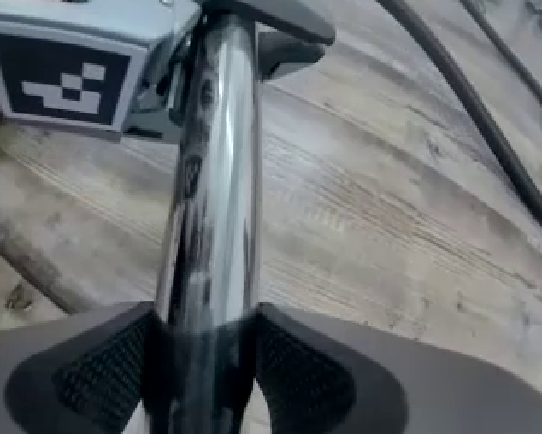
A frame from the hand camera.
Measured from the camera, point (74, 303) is 22.2cm away.
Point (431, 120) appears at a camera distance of 44.1cm.
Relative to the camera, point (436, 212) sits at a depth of 37.7cm.
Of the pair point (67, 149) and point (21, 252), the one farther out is point (67, 149).
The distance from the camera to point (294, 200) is 32.2cm.
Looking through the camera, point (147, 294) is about 24.7cm away.
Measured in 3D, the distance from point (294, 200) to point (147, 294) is 20.0cm.
